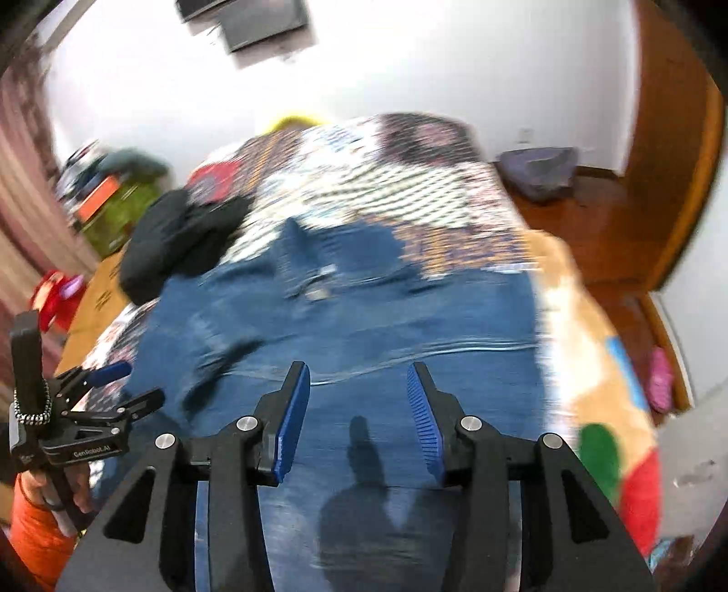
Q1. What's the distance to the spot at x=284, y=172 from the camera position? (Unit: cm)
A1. 57.4

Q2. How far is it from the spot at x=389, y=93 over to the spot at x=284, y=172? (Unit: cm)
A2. 92.2

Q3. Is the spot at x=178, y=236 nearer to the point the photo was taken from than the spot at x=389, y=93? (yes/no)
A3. Yes.

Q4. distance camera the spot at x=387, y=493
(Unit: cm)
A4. 14.1

